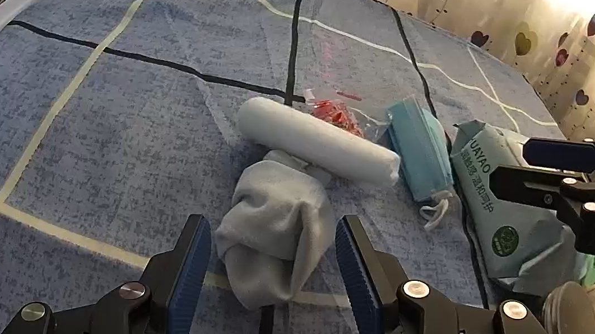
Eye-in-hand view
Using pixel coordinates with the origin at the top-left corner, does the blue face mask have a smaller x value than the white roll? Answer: No.
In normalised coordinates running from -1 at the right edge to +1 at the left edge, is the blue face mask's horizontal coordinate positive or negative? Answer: Negative.
